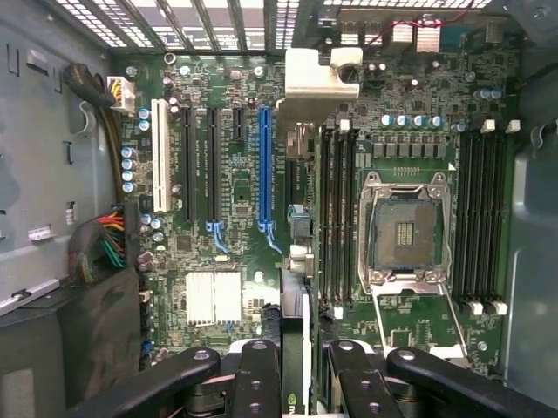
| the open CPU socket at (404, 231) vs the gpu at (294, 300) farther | The open CPU socket. |
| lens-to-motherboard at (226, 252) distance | 28.3 cm. |
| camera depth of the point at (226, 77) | 27.1 cm. |
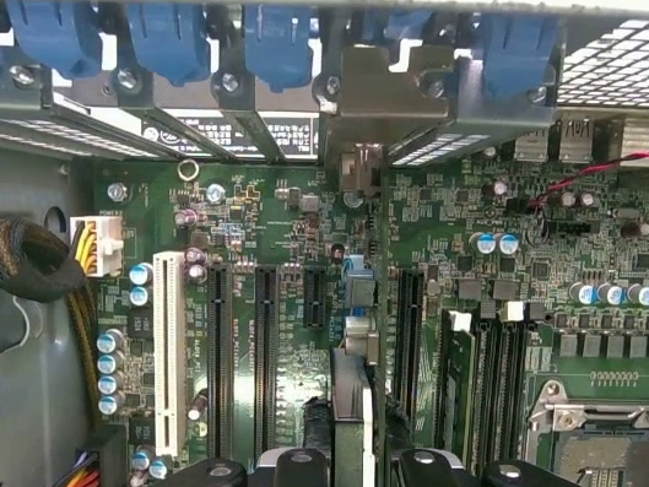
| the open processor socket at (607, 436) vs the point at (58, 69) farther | The open processor socket at (607, 436). |
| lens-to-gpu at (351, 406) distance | 13.9 cm. |
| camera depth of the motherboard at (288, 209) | 20.7 cm. |
